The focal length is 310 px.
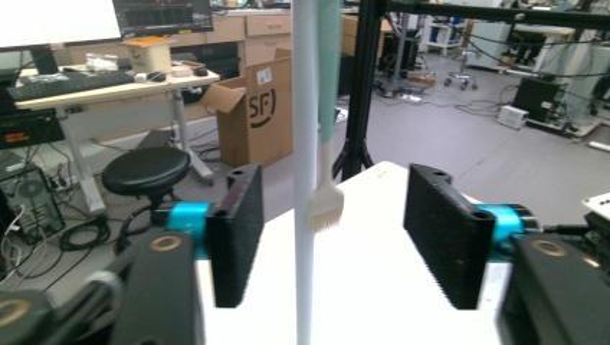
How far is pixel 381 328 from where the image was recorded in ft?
1.414

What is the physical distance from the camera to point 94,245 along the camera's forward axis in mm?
1390

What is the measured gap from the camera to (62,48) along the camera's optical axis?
4.445 ft

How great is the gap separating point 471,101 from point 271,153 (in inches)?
105.40

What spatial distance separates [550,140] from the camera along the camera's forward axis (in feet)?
8.876

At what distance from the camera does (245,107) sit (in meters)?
1.743

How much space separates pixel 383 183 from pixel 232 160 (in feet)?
4.723

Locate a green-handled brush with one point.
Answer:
(327, 130)

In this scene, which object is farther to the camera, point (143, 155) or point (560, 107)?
point (560, 107)

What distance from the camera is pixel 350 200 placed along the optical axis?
687 millimetres

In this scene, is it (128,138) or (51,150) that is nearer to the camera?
(51,150)

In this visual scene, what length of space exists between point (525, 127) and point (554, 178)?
1019 mm

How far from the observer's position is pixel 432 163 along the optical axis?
225.6 centimetres

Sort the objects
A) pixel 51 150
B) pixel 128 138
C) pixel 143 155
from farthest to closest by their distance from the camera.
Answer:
pixel 128 138, pixel 51 150, pixel 143 155

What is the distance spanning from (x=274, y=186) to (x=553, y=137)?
2563mm

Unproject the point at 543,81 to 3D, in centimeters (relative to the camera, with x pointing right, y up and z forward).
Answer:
(215.8, 83.2, 280.7)

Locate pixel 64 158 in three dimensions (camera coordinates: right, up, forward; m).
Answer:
(-1.572, 0.091, 2.019)

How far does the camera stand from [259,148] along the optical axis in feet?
6.386
